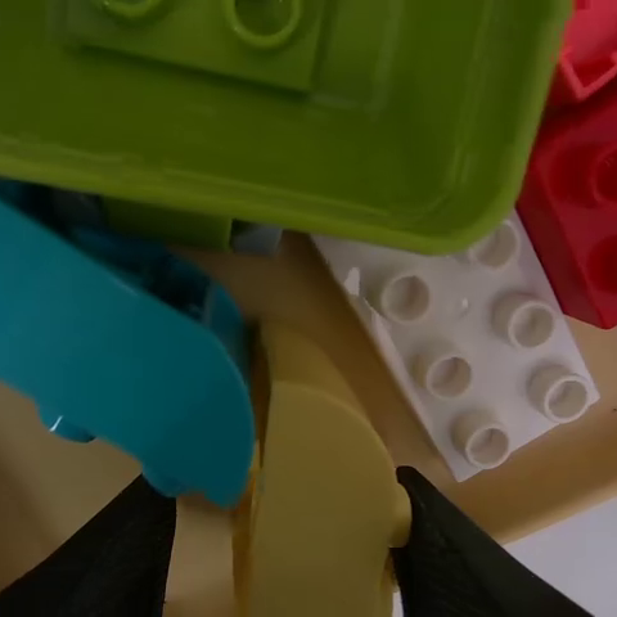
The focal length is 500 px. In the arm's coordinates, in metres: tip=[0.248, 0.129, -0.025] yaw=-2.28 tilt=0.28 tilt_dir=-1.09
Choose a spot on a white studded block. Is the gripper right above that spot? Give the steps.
White studded block: at (465, 339)
Spot straight below the gripper: (279, 495)
Error right in the image ≈ 0.032 m
Error up in the image ≈ 0.030 m
Image right, in the arm's axes = (cos(yaw), sin(yaw)) = (cos(-2.28), sin(-2.28)) = (-0.651, -0.759)
Image up, in the arm's axes = (-sin(yaw), cos(yaw)) = (0.759, -0.651)
Move = error right × image right + error up × image up = 0.032 × (-0.651, -0.759) + 0.030 × (0.759, -0.651) = (0.002, -0.044) m
Goal = tip + move = (0.248, 0.129) + (0.002, -0.044) = (0.250, 0.085) m
Distance to move = √(0.002² + (-0.044)²) = 0.044 m
Lined up (within 0.02 m)? 0.044 ≥ 0.02, so no
